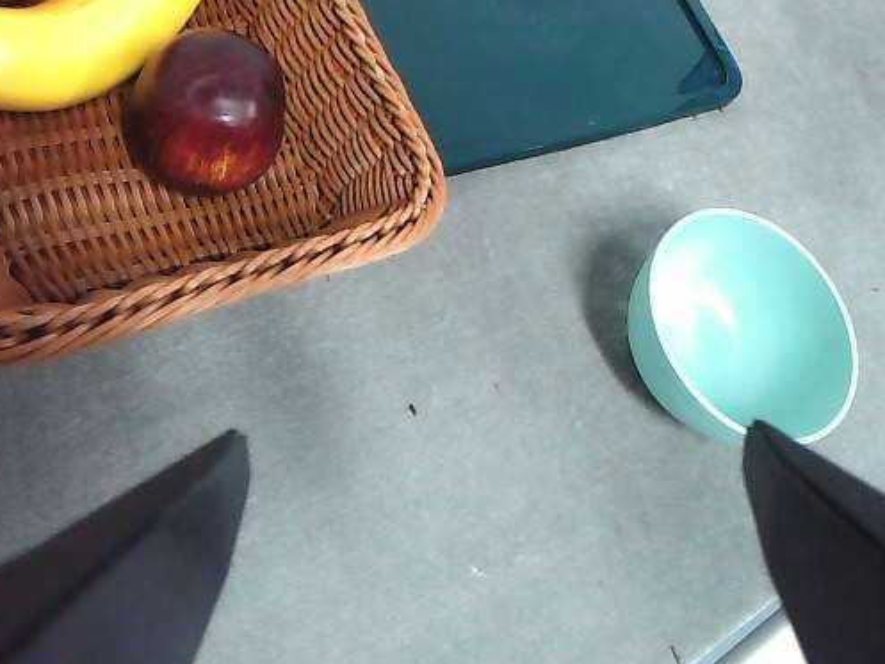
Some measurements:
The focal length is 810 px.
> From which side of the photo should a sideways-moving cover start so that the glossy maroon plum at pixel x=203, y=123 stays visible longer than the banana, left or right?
left
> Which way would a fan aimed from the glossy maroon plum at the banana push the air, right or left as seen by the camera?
left
